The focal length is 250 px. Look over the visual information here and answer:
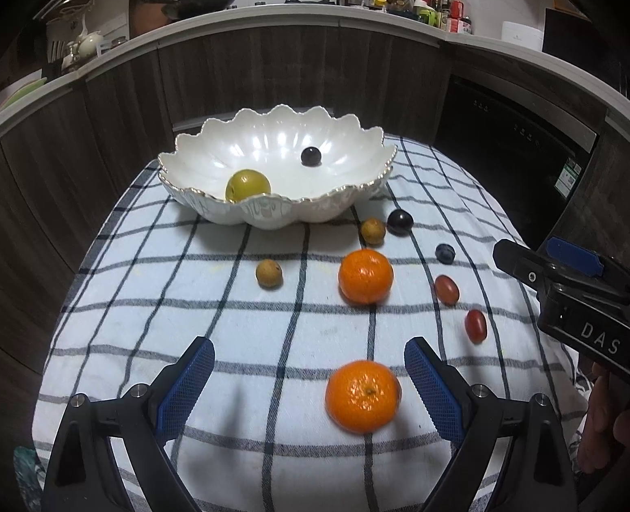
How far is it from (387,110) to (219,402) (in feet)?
3.111

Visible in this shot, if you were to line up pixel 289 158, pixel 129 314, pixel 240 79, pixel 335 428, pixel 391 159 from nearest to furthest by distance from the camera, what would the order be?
1. pixel 335 428
2. pixel 129 314
3. pixel 391 159
4. pixel 289 158
5. pixel 240 79

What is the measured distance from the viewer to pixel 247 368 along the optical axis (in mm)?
157

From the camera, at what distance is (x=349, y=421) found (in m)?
0.114

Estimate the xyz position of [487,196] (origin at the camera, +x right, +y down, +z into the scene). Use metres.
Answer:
(0.275, -0.098, 0.321)

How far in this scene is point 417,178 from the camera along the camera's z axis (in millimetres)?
344

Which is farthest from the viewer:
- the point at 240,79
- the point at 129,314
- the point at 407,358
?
the point at 240,79

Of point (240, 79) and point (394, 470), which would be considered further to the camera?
point (240, 79)

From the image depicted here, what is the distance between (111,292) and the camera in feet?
0.618

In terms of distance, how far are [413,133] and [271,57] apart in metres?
0.590

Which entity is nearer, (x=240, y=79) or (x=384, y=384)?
(x=384, y=384)

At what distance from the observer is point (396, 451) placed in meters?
0.117

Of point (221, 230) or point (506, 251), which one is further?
point (221, 230)

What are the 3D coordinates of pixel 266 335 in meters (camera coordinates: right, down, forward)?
(-0.036, 0.059, 0.176)

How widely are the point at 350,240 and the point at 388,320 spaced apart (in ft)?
0.309

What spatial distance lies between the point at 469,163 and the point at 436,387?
81.3 centimetres

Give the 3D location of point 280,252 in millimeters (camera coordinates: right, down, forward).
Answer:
(-32, -4, 235)

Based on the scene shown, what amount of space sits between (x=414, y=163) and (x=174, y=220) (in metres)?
0.374

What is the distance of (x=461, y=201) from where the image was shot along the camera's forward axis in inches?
11.89

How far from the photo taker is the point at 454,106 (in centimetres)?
65.0

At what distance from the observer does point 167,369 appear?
75 millimetres

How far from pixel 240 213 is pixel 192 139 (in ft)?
0.664

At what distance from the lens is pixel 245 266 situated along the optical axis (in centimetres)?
22.2
